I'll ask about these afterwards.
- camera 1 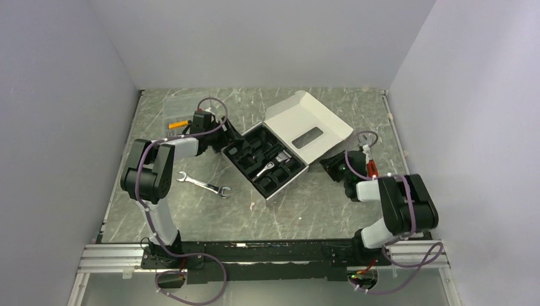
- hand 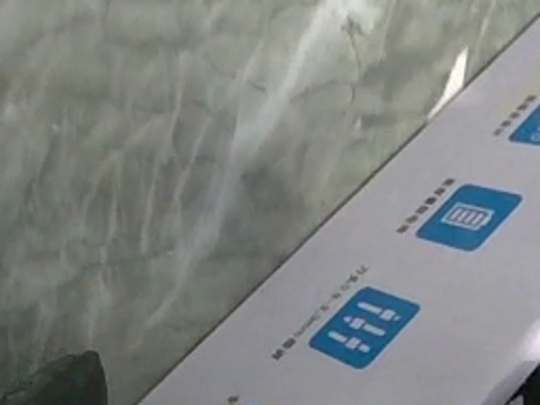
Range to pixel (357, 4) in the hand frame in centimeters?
18.1

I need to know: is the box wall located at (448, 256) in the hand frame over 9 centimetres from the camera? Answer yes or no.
yes

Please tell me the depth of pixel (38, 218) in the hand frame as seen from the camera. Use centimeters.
15.1

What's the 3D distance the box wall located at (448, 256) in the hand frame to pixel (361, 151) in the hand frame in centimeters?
3.8

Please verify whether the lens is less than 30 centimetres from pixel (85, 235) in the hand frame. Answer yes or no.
yes

